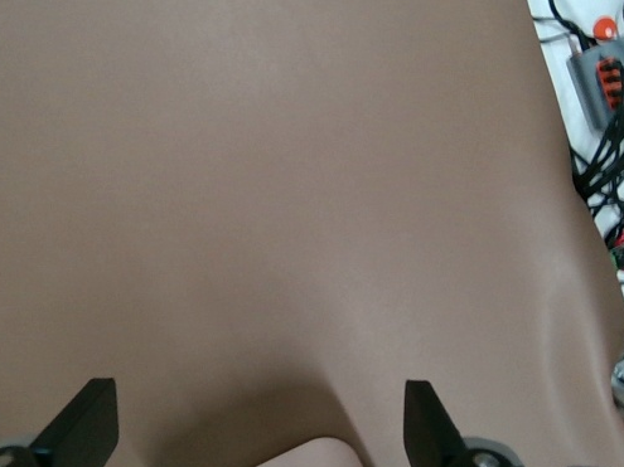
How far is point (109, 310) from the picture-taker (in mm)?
559

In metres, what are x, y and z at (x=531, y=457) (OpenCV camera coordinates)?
(0.287, 0.294, 0.651)

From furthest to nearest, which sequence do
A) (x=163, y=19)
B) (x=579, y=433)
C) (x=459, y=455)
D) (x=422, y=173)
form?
(x=579, y=433), (x=422, y=173), (x=163, y=19), (x=459, y=455)

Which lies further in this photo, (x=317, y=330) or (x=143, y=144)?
(x=317, y=330)

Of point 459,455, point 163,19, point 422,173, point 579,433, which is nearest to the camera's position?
point 459,455

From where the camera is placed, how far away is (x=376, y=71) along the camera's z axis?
0.539m

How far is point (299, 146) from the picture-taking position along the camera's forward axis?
21.46 inches

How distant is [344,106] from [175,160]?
0.645 ft

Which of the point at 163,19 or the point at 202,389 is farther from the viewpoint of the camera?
the point at 202,389

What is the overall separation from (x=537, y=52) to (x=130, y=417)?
2.105 ft

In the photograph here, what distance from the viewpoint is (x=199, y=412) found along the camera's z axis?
593mm

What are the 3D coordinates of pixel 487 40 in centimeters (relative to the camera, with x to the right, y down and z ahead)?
(19.6, -21.6, 54.9)

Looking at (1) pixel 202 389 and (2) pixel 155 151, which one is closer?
(2) pixel 155 151

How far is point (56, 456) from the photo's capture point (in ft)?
0.374

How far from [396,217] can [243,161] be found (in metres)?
0.187

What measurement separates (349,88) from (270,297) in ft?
0.837

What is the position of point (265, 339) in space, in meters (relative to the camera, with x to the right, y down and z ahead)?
(-0.056, 0.126, 0.584)

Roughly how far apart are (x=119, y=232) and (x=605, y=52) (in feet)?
1.955

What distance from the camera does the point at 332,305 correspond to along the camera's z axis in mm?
585

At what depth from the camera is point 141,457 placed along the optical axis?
0.598 m

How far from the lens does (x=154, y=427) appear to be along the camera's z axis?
592 mm

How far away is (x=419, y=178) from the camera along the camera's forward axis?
56.8 centimetres

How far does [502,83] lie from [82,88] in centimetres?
46.5
